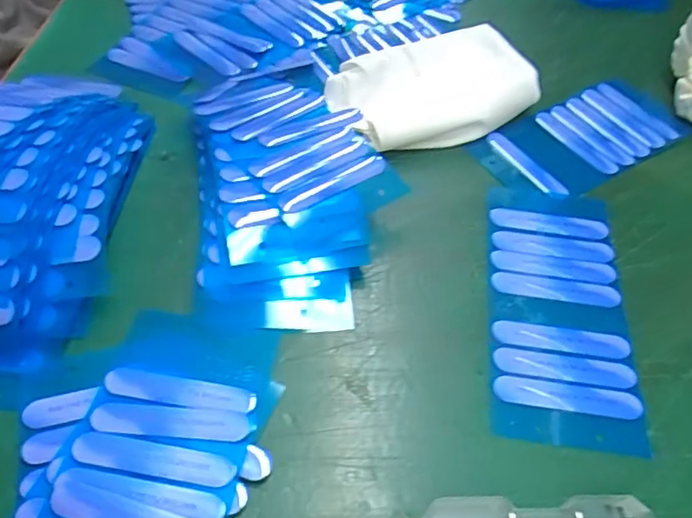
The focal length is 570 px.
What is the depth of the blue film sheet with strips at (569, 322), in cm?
23.2
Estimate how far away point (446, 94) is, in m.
0.290
